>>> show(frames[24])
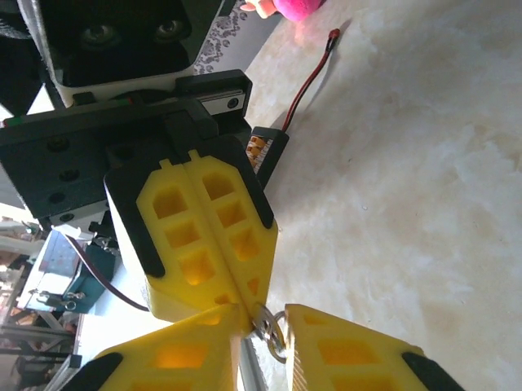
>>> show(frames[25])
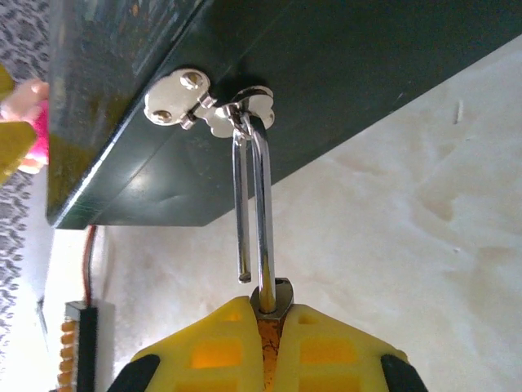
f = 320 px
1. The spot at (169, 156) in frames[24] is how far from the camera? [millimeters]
115 millimetres
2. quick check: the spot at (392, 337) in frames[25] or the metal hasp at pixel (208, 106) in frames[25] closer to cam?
the metal hasp at pixel (208, 106) in frames[25]
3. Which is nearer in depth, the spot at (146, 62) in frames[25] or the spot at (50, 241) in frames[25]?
the spot at (146, 62) in frames[25]
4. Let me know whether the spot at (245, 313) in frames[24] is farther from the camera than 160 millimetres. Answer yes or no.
no
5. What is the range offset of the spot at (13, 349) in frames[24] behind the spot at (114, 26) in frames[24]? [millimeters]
2668 millimetres
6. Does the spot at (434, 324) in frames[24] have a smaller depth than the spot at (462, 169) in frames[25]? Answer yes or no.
no
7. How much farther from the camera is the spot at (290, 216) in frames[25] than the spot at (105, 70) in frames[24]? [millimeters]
48 millimetres
